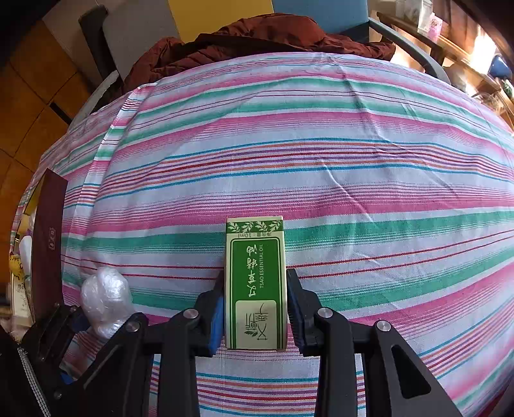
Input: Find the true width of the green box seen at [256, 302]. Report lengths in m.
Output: 0.030 m
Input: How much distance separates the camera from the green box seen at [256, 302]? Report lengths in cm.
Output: 9.1 cm
